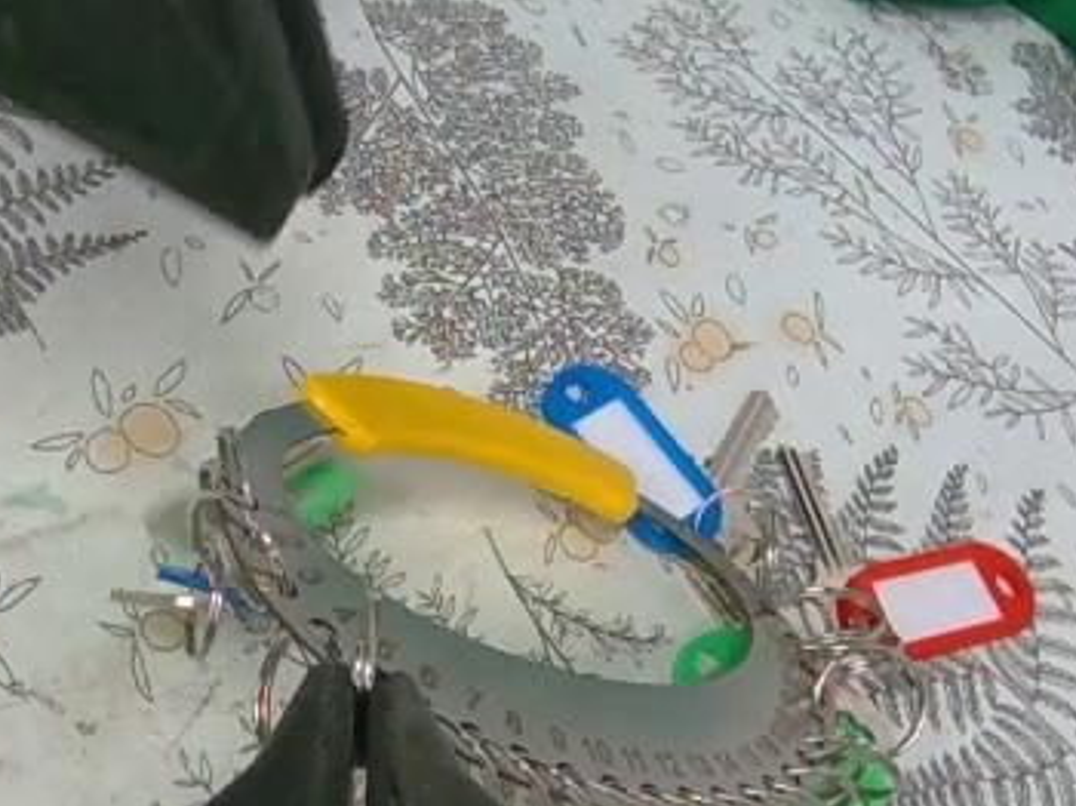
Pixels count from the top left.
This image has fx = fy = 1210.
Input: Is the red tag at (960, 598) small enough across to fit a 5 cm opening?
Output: yep
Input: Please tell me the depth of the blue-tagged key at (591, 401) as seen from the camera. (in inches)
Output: 10.3
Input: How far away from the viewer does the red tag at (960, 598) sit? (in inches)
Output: 10.1
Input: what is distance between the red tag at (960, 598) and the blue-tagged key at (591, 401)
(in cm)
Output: 9.0
